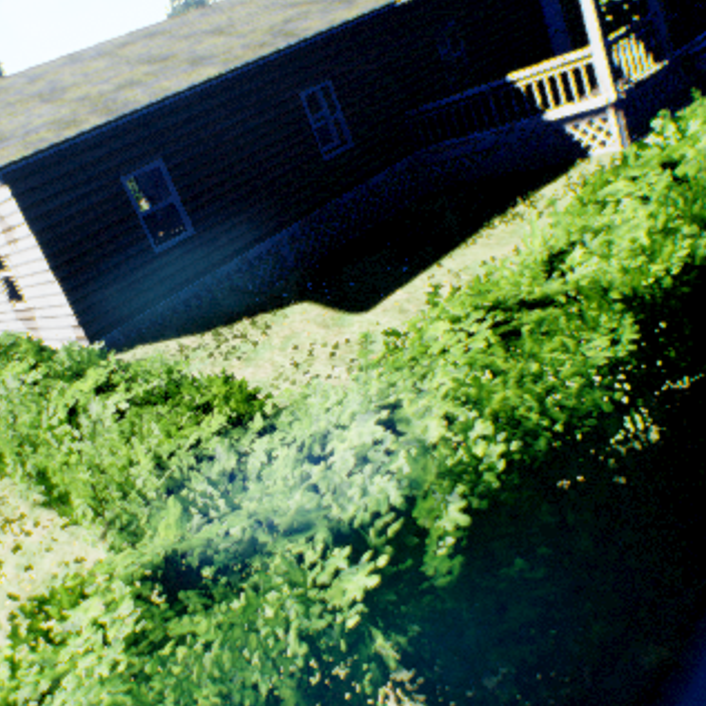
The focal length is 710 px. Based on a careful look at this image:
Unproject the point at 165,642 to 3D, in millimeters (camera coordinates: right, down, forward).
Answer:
(-803, 1230, 2911)

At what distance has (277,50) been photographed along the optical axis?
13965 mm

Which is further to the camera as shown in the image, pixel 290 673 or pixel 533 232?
pixel 533 232

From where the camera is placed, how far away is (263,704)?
253 cm

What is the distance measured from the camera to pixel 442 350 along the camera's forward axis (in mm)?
4702

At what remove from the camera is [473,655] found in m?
3.60

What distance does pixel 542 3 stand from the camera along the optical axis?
886 inches

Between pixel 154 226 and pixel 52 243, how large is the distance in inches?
498

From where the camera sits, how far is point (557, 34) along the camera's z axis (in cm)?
2306

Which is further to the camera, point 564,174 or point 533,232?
point 564,174

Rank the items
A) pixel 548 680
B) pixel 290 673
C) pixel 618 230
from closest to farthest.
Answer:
pixel 290 673
pixel 548 680
pixel 618 230

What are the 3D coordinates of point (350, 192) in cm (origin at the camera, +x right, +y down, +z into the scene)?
(-18, -377, 1706)

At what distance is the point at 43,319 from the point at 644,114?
14103 mm

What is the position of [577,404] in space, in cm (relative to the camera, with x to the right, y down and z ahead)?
(111, 26, 394)

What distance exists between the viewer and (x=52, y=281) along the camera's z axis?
12.4 metres

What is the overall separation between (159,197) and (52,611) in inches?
913

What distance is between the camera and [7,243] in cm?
1291

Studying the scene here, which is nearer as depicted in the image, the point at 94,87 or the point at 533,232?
the point at 533,232

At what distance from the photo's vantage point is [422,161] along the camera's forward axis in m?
18.8

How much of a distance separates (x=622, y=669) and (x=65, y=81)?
594 inches

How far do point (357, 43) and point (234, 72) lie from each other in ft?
16.1

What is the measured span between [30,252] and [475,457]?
36.6ft

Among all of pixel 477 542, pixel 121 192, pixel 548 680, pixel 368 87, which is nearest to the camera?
pixel 477 542
